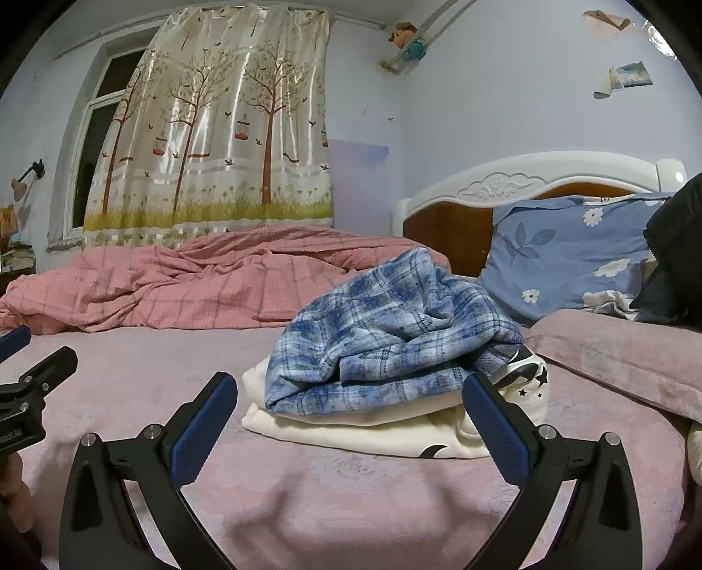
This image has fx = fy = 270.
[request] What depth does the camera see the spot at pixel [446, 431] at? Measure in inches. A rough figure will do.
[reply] roughly 8 inches
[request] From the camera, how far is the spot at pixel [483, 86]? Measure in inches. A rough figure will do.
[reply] roughly 32 inches
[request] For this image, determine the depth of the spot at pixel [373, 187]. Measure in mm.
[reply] roughly 1463 millimetres
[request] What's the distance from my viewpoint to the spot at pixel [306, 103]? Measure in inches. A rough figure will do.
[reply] roughly 47 inches
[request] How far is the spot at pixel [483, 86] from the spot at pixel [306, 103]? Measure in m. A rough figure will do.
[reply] roughly 0.92 metres
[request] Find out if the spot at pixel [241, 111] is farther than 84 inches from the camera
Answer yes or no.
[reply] no
